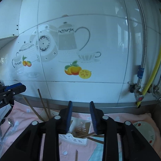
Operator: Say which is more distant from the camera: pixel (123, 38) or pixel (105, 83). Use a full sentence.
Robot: Checking pixel (123, 38) against pixel (105, 83), the farther from the camera turns out to be pixel (105, 83).
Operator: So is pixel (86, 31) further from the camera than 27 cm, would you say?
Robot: Nope.
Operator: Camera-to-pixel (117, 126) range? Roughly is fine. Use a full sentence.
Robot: The camera depth at pixel (117, 126) is 7 cm.
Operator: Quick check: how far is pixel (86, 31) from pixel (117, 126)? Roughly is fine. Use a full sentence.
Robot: The estimated distance from pixel (117, 126) to pixel (86, 31) is 25 cm.
